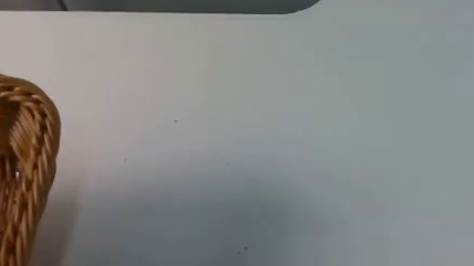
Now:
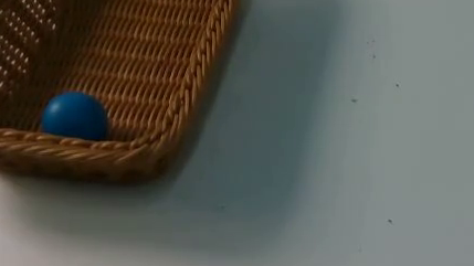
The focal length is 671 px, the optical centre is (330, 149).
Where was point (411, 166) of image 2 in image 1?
out of view
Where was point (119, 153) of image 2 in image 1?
out of view
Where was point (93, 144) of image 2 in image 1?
out of view
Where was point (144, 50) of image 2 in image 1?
out of view
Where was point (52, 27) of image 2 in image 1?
out of view
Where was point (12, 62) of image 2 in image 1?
out of view
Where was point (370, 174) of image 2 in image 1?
out of view
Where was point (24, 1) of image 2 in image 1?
out of view
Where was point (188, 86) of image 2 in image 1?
out of view
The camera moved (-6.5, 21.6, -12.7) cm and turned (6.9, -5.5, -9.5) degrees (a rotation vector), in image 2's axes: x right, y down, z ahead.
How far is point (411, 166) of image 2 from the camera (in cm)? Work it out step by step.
Match in image 1: out of view, so can't triangulate
Estimated depth ≈ 48.6 cm
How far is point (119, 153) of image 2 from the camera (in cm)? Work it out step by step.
Match in image 1: out of view, so can't triangulate
Estimated depth ≈ 42.5 cm
